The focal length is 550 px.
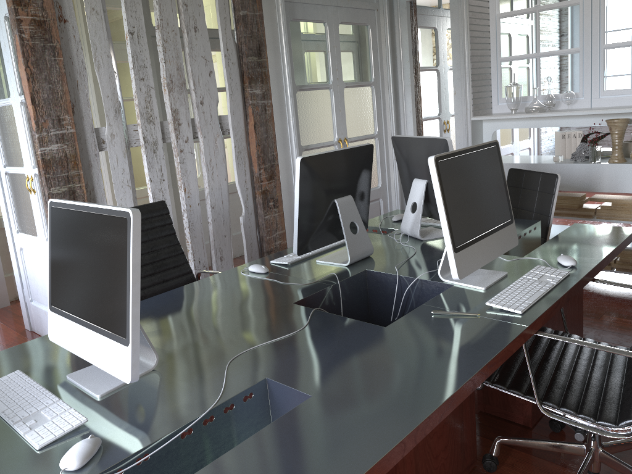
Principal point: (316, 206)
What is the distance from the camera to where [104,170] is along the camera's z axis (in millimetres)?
5221

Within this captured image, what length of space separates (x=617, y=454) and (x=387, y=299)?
1043 millimetres

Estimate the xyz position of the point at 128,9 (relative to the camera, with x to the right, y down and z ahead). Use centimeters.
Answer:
(-96, -100, 279)

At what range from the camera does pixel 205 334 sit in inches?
68.1

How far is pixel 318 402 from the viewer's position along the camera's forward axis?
128 centimetres

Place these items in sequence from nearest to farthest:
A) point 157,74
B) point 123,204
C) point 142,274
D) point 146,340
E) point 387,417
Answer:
1. point 387,417
2. point 146,340
3. point 142,274
4. point 123,204
5. point 157,74

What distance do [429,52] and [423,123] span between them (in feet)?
2.11

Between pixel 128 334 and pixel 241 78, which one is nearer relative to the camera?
pixel 128 334

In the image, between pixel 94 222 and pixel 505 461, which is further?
pixel 505 461

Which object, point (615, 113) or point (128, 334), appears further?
point (615, 113)

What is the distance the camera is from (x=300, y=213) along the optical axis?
7.23 ft

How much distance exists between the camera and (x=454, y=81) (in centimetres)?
416

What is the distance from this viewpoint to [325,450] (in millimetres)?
1100

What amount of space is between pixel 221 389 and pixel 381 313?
986mm

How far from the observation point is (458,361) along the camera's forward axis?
1.41 m

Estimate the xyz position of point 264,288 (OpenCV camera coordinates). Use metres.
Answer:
(-0.20, 0.32, 2.11)

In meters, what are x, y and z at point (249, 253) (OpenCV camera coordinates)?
(-0.42, 0.30, 3.48)

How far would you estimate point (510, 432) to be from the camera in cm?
228

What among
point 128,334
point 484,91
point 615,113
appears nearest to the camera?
point 128,334

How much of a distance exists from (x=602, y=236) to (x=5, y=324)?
13.3ft

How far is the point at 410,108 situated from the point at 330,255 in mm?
2361

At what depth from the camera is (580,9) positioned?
378 cm

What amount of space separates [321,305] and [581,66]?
9.58 ft
